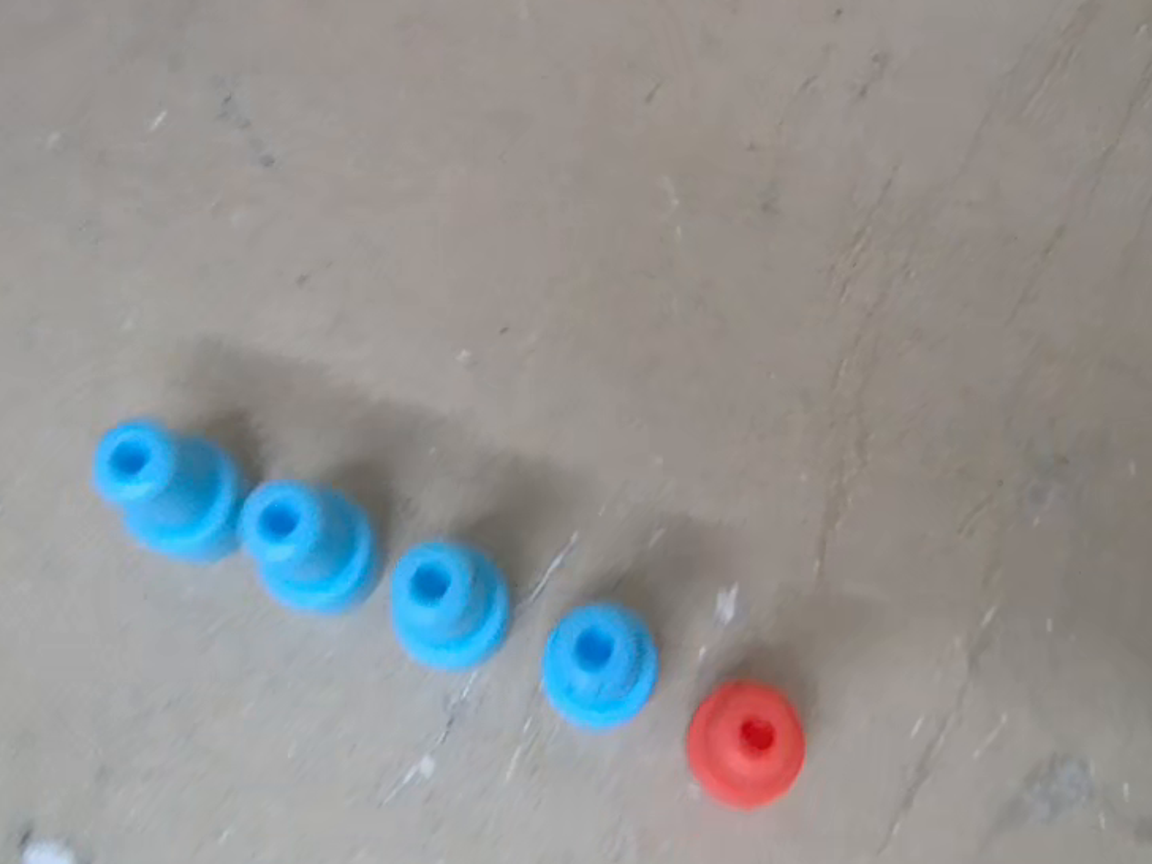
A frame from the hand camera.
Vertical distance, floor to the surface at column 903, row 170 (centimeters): 0
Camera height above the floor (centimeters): 25
